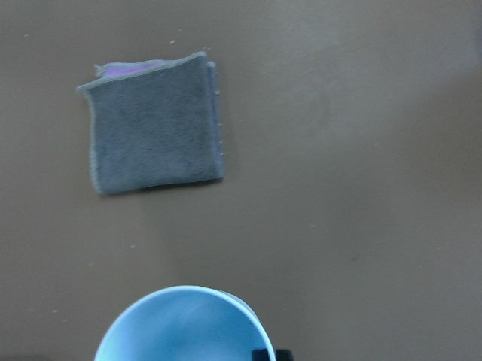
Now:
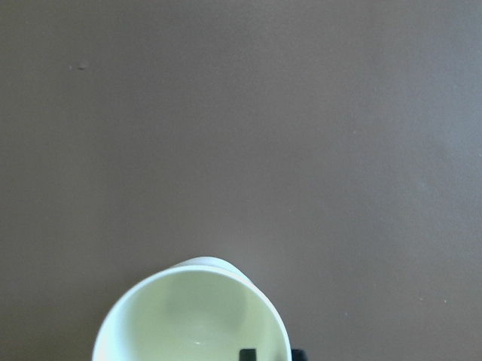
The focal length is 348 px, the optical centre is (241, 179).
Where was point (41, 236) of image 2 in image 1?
out of view
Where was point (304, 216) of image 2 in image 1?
out of view
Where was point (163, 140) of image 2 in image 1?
out of view
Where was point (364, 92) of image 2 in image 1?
out of view
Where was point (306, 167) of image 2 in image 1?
out of view
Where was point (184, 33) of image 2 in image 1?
[445, 342]
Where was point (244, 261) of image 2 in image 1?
out of view
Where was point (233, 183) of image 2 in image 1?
out of view
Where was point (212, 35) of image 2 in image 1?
[469, 341]
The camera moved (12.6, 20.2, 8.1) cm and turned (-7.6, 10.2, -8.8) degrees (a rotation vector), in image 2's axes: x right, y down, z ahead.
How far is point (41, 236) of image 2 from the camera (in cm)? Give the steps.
Same point in image 1: out of view, so can't triangulate
Depth ≈ 21.6 cm
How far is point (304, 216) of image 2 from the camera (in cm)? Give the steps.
Same point in image 1: out of view, so can't triangulate
Depth ≈ 22.3 cm
